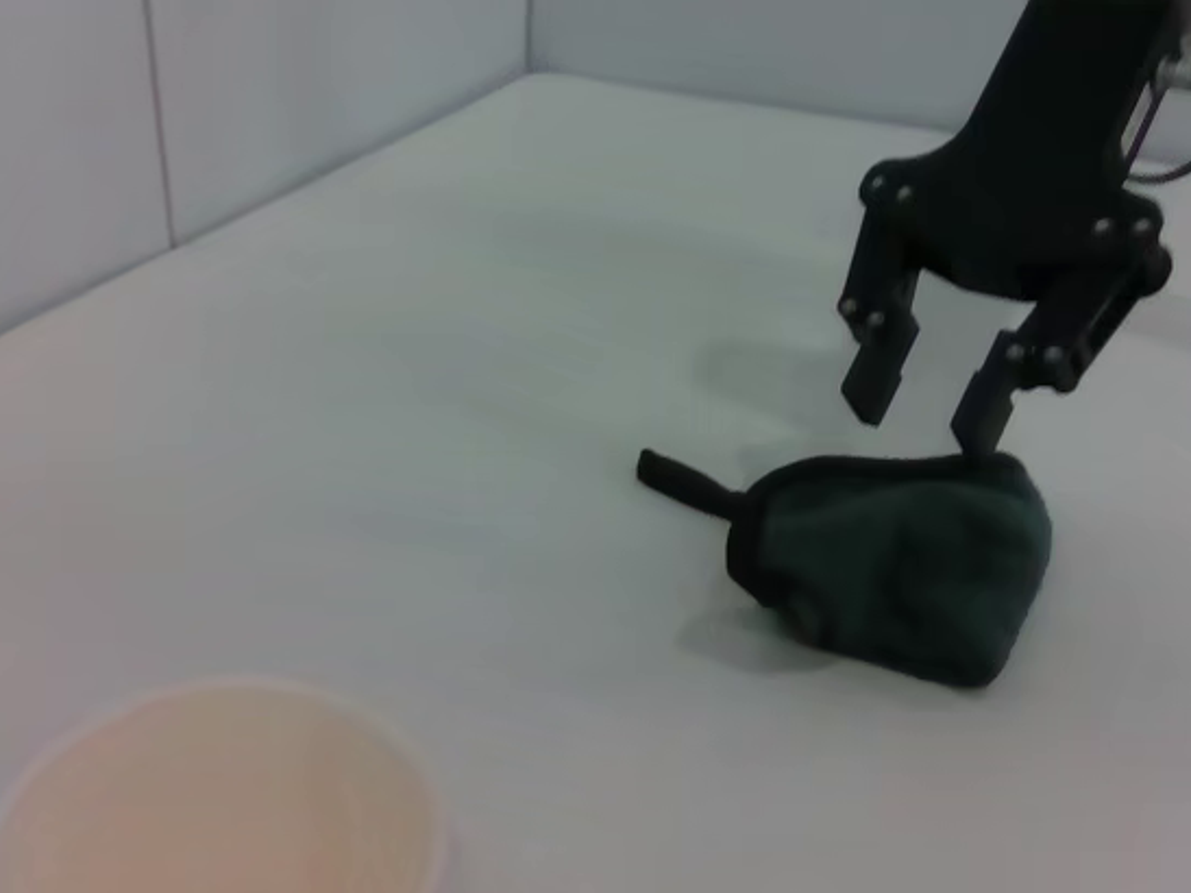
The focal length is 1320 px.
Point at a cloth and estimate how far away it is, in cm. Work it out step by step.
Location: (904, 567)
Opposite edges: (843, 655), (845, 459)
Span in the image = √((845 − 843)² + (655 − 459)²) = 196 px
Actual span ≈ 5.6 cm
Depth = focal length × actual span ÷ span in the image = 1320 × 5.6 ÷ 196 = 37.7 cm
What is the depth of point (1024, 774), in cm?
34.5
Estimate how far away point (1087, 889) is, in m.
0.313
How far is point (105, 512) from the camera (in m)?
0.426
